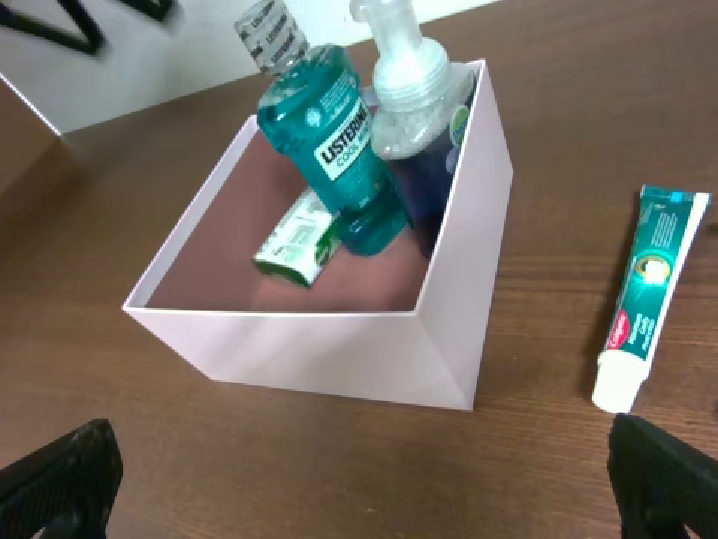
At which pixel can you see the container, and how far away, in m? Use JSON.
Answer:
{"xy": [328, 352], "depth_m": 0.248}

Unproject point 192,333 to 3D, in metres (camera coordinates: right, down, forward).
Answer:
(-0.097, 0.037, 0.282)

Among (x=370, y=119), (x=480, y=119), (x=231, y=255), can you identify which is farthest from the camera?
(x=231, y=255)

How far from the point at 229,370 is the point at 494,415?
0.17 meters

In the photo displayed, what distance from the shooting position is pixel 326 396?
30.5cm

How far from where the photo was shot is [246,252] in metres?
0.38

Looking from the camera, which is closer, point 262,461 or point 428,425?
point 428,425

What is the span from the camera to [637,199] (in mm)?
302

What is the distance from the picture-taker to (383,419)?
0.28 metres

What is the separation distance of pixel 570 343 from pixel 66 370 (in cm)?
42.8

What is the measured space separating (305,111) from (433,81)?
7.5cm

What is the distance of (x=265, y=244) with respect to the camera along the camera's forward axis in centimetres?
38.5

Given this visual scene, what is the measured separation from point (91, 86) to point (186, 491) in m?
0.82

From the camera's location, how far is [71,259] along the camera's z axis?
590mm

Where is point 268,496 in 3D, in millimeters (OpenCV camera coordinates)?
(-52, 130, 277)

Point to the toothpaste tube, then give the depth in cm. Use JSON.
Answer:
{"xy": [648, 292], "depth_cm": 24.0}

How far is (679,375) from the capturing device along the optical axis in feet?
0.75

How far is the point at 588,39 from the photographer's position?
0.43m

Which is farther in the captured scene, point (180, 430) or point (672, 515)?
point (180, 430)
